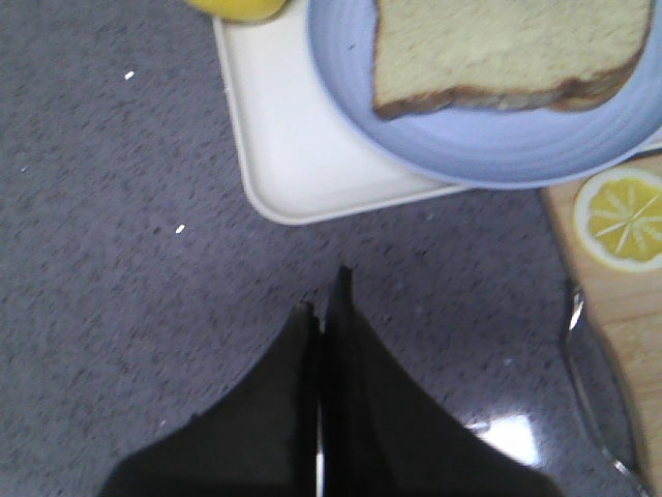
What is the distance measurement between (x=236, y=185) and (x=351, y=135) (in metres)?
0.082

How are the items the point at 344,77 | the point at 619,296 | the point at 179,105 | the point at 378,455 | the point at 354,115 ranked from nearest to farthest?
the point at 378,455, the point at 619,296, the point at 354,115, the point at 344,77, the point at 179,105

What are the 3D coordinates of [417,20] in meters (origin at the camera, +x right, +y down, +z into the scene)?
(0.047, -0.114, 0.282)

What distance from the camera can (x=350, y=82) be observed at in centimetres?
32.6

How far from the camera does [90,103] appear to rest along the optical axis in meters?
0.364

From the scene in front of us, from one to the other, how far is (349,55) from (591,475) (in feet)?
0.922

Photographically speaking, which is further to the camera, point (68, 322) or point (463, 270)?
point (68, 322)

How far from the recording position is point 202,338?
1.020 feet

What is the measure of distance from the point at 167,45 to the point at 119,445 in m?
0.267

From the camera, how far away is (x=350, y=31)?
344 millimetres

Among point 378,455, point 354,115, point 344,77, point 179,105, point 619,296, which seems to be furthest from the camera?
point 179,105

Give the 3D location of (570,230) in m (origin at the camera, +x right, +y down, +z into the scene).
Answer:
(0.129, 0.003, 0.277)

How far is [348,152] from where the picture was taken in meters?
0.323

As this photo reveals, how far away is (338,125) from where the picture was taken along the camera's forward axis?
328 millimetres

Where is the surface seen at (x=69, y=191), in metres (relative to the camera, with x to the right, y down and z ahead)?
(-0.180, -0.024, 0.351)

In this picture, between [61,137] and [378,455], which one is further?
[61,137]

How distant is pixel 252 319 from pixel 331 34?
0.187m

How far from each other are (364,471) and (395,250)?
242mm

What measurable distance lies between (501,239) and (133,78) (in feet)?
0.897

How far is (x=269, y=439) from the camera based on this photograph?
0.065 m

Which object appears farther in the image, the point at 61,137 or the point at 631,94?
the point at 61,137

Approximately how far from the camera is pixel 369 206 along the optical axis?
0.991ft

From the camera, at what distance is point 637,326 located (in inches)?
10.31
